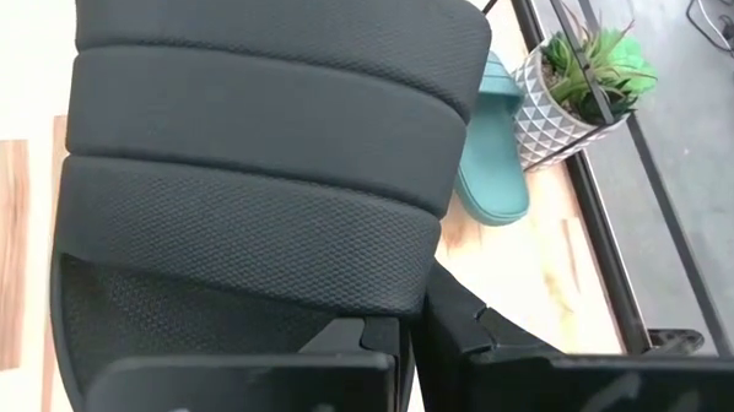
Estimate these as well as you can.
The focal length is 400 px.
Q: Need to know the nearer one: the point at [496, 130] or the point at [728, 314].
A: The point at [496, 130]
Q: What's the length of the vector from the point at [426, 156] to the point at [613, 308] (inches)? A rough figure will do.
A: About 22 in
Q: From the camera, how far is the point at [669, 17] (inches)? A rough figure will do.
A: About 93 in
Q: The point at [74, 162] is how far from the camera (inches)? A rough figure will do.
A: About 3 in
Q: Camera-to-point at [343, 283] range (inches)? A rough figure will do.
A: About 3 in
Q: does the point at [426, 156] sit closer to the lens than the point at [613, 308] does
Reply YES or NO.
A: YES
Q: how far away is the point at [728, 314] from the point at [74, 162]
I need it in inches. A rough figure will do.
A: About 95 in
